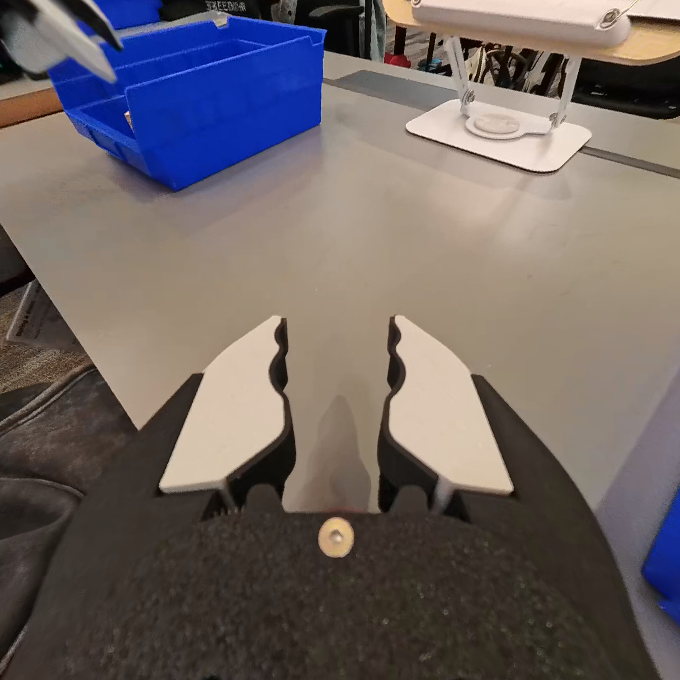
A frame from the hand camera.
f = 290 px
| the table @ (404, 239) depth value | 28.9 centimetres. |
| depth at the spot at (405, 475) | 7.1 centimetres. |
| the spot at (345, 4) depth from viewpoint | 121.6 centimetres. |
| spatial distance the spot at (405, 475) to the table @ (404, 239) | 26.2 centimetres. |
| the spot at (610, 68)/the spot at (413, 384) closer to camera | The spot at (413, 384). |
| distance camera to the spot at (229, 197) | 34.3 centimetres. |
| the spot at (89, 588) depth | 4.6 centimetres. |
